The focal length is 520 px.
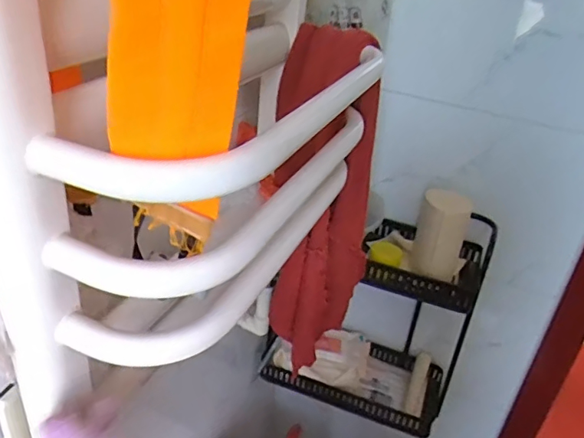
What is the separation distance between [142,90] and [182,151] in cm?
4.5

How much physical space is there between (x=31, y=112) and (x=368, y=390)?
873 mm

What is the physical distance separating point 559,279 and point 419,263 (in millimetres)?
273

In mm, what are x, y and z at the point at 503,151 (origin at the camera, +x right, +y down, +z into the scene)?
(372, -118, 914)

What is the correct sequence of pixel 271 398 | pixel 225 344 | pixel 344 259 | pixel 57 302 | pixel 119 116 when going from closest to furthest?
1. pixel 119 116
2. pixel 57 302
3. pixel 344 259
4. pixel 225 344
5. pixel 271 398

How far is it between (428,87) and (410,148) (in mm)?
134

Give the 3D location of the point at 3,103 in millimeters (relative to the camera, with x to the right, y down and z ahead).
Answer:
(-146, -59, 264)

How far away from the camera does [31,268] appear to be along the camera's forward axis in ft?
1.021

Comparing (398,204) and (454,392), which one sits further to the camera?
(454,392)

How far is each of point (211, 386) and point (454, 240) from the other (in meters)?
0.525

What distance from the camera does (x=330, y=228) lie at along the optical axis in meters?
0.657

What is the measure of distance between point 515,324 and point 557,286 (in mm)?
115

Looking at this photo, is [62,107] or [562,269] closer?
[62,107]

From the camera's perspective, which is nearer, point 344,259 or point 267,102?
point 267,102

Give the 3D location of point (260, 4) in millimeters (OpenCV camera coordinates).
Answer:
(-35, -239, 580)

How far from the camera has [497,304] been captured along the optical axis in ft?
3.331

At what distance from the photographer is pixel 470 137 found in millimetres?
952

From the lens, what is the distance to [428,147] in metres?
1.033

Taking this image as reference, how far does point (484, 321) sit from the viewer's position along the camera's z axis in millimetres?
1015

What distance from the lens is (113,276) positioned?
0.312 meters

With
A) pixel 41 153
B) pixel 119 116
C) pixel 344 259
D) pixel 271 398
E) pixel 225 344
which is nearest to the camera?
pixel 119 116

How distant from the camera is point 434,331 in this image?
107.1 centimetres

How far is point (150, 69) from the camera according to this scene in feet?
0.775
